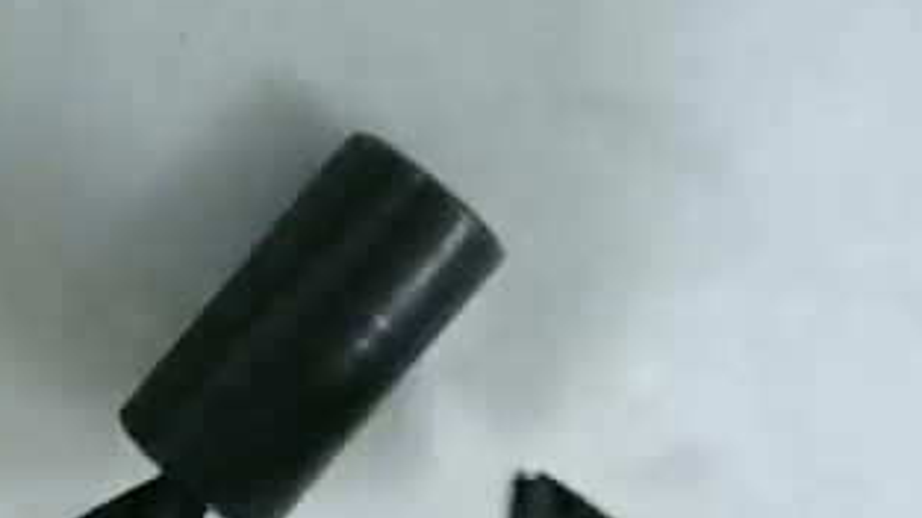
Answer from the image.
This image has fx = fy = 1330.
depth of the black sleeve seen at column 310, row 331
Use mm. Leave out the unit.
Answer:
112
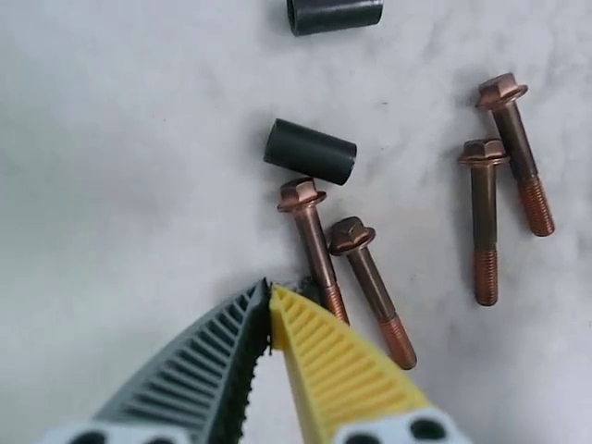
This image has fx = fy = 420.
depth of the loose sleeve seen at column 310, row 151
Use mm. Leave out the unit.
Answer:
167
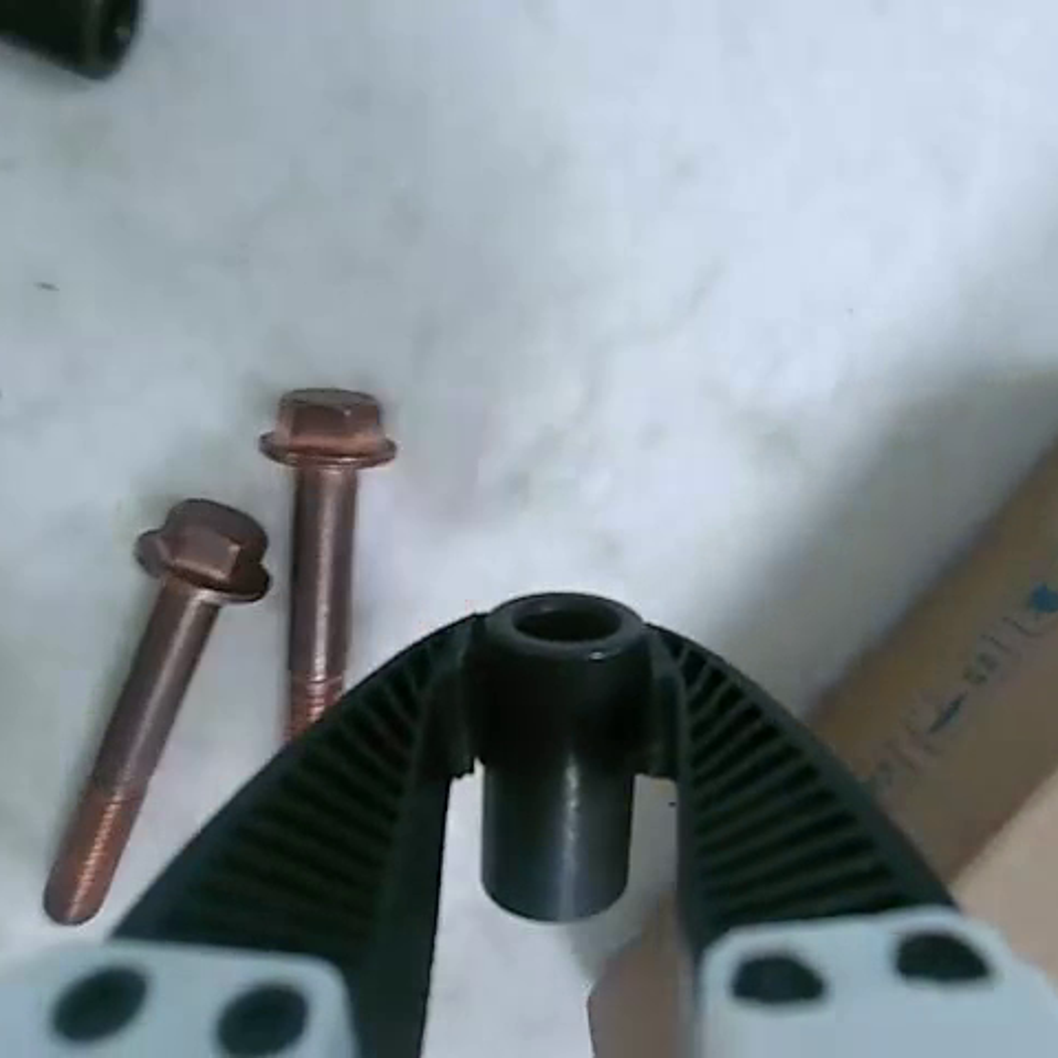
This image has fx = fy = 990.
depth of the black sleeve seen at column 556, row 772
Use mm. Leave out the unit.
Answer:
120
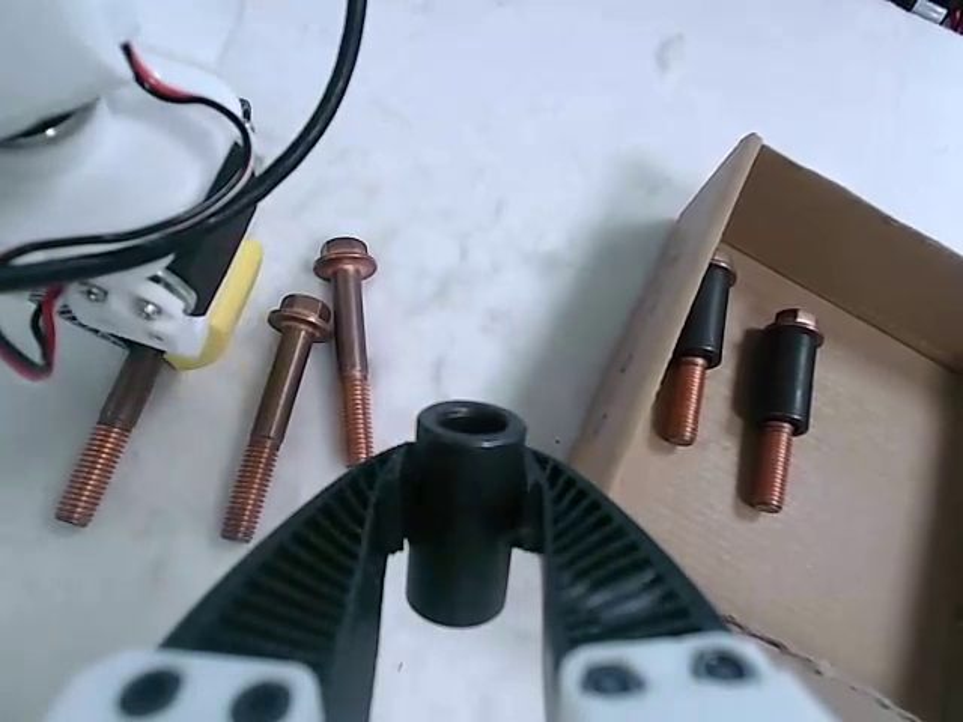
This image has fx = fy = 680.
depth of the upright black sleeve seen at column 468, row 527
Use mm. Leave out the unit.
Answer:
119
